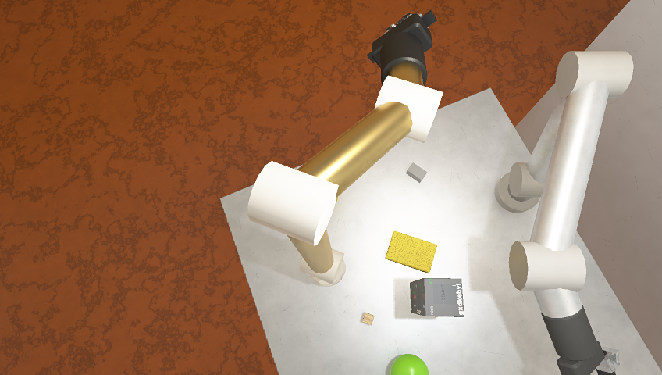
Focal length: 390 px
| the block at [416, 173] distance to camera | 95.4 centimetres. |
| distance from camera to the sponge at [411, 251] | 90.5 centimetres. |
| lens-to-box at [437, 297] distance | 70.5 centimetres. |
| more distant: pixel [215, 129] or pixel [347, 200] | Pixel [215, 129]. |
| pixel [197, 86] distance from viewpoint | 218.0 centimetres. |
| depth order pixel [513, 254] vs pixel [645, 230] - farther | Pixel [645, 230]. |
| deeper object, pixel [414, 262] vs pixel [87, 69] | Pixel [87, 69]. |
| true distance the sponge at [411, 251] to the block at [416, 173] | 19.1 centimetres. |
